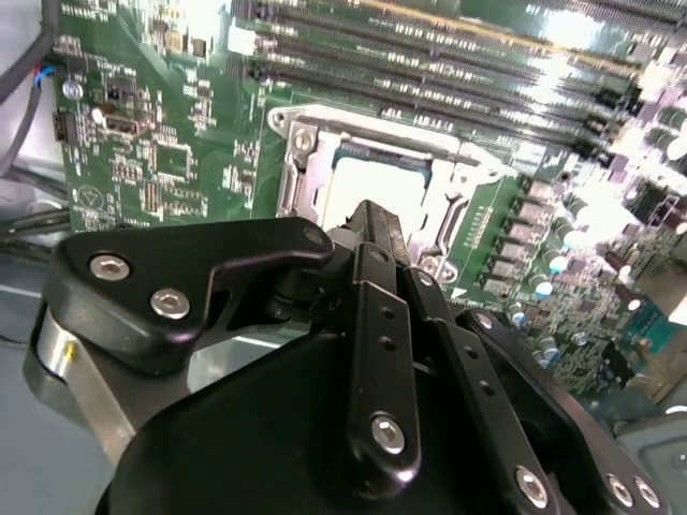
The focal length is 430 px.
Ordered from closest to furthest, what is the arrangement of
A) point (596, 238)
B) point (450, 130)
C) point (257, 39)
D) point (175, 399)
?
point (175, 399)
point (257, 39)
point (450, 130)
point (596, 238)

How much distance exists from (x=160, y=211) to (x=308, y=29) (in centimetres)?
11.0

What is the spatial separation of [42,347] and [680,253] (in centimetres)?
24.2

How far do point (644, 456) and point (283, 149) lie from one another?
0.691 ft

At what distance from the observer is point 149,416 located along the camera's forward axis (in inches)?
2.60

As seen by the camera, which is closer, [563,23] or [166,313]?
[166,313]

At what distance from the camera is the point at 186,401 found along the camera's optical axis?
6.5 centimetres

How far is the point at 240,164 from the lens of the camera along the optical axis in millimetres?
192

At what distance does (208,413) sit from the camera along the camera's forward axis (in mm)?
63

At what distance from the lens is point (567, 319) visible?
0.735 ft

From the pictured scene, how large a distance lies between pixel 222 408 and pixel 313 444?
0.050 feet

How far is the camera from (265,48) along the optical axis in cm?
16.0

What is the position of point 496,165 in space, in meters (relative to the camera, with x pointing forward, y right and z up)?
(0.184, 0.067, 0.038)

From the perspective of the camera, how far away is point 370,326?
0.086 metres

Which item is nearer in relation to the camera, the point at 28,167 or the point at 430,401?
the point at 430,401

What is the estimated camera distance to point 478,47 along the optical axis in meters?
0.159

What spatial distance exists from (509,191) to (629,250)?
0.223ft

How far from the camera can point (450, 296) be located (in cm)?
22.1

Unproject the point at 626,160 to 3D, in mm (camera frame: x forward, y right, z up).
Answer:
(162, 110, 36)

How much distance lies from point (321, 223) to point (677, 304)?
16.0cm

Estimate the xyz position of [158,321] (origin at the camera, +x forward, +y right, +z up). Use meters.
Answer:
(0.069, -0.030, -0.011)

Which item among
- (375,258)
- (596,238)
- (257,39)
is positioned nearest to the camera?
(375,258)
